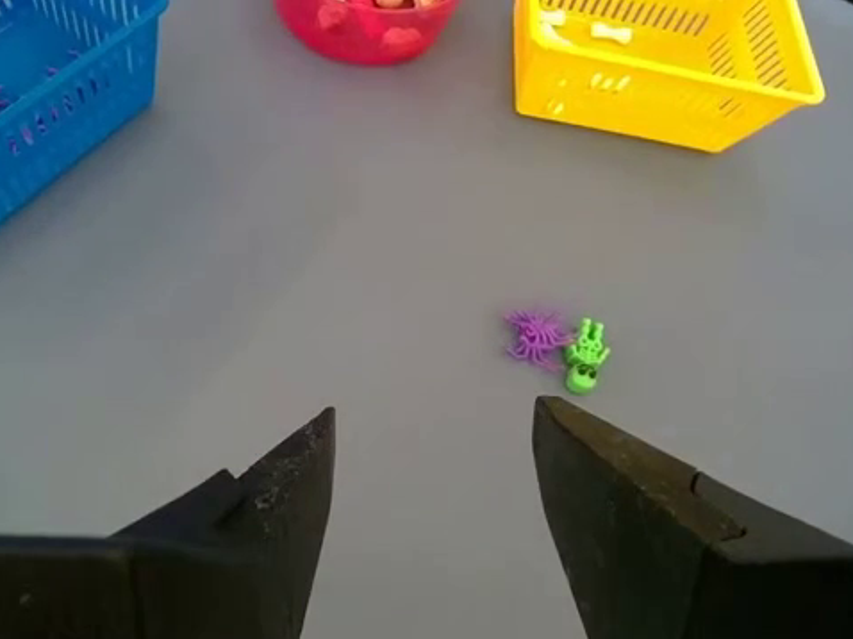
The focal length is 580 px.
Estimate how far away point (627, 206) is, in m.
0.31
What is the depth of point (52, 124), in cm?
23.3
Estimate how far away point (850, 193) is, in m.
0.34
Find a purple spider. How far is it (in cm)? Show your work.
Pixel: (543, 334)
Opposite edges: (518, 340), (573, 340)
Apparent span = 573 - 518 = 55 px
Physical span ≈ 2.6 cm
Depth = focal length × physical span / apparent span = 580 × 2.6 / 55 = 27.4 cm
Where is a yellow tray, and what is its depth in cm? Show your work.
Pixel: (680, 70)
Opposite edges: (514, 74), (818, 74)
Apparent span = 818 - 514 = 304 px
Physical span ≈ 15.4 cm
Depth = focal length × physical span / apparent span = 580 × 15.4 / 304 = 29.4 cm
